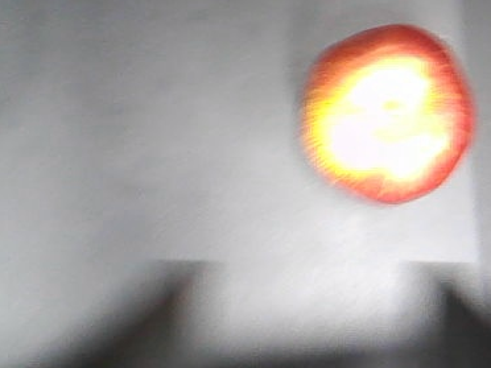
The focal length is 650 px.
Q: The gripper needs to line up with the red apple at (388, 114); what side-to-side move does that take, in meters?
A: 0.029 m to the right.
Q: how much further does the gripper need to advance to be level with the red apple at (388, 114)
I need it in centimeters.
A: Around 14.7 cm.
